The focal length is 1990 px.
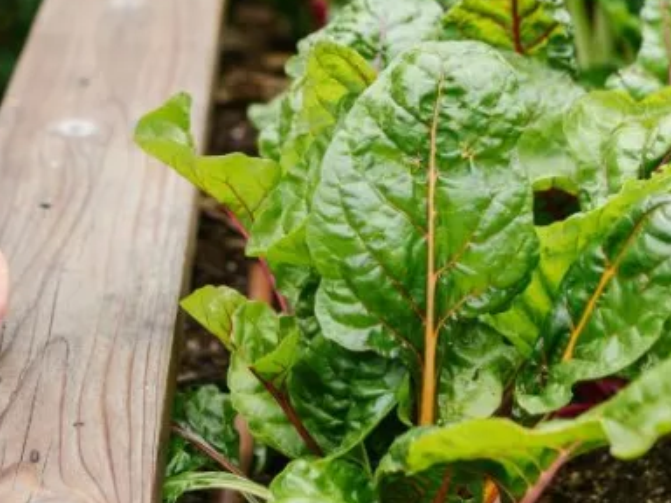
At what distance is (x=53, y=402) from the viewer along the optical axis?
1.35 meters

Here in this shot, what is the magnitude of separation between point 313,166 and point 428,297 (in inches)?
5.3

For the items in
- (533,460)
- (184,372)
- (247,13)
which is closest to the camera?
(533,460)

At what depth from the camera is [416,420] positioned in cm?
130

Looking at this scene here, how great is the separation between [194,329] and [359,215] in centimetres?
76

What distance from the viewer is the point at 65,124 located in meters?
1.89

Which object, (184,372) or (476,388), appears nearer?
(476,388)

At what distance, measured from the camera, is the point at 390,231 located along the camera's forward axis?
3.95ft

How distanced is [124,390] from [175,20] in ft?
2.94

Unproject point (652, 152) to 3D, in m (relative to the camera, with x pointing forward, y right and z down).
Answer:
(1.39, 0.21, -0.07)

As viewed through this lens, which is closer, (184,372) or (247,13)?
(184,372)

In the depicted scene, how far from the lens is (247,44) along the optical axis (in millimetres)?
2745

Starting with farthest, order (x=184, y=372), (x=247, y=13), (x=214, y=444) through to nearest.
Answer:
1. (x=247, y=13)
2. (x=184, y=372)
3. (x=214, y=444)

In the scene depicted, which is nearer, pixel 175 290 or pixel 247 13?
pixel 175 290

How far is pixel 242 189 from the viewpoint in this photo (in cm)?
140

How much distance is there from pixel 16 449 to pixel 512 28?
0.54 m

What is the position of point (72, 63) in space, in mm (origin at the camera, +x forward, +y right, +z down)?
(2050, -272, -195)

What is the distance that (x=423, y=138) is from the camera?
1.18 meters

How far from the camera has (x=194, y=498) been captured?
1.60m

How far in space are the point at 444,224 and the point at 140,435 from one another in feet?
0.86

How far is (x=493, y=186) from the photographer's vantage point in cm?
119

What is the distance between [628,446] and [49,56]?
45.9 inches

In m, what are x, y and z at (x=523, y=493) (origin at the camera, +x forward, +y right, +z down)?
(1.25, 0.11, 0.15)
